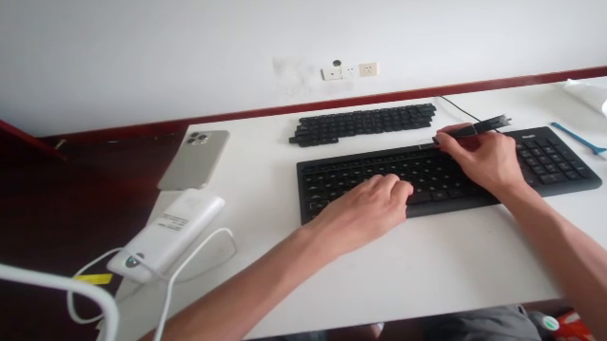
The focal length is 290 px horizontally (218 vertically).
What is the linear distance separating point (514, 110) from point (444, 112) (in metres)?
0.130

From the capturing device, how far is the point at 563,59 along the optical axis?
1.194 meters

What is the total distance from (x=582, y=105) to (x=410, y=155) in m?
0.353

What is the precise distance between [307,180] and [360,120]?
7.30 inches

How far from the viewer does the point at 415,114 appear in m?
0.515

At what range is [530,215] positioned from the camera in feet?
1.008

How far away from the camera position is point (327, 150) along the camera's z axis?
0.506m

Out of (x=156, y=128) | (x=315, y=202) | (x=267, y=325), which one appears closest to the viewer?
(x=267, y=325)

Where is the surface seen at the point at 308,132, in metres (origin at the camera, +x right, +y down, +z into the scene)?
(0.010, -0.094, 0.544)

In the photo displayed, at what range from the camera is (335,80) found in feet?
4.588

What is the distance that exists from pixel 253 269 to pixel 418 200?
0.230 m

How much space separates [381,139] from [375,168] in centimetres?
8.1

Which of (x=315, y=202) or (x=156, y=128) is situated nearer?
(x=315, y=202)

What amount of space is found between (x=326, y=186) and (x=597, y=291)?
337 mm

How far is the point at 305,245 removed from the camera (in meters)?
0.334

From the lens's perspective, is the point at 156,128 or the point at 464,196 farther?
the point at 156,128

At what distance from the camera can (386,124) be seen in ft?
1.687

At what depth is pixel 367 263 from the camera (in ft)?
1.231

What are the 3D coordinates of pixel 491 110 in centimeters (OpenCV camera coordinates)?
(34.8, -14.5, 48.4)

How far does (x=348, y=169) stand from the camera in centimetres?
46.2

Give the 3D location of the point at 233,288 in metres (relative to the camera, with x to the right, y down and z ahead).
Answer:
(-0.063, 0.145, 0.321)

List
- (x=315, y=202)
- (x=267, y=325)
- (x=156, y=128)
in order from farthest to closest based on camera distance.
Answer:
1. (x=156, y=128)
2. (x=315, y=202)
3. (x=267, y=325)
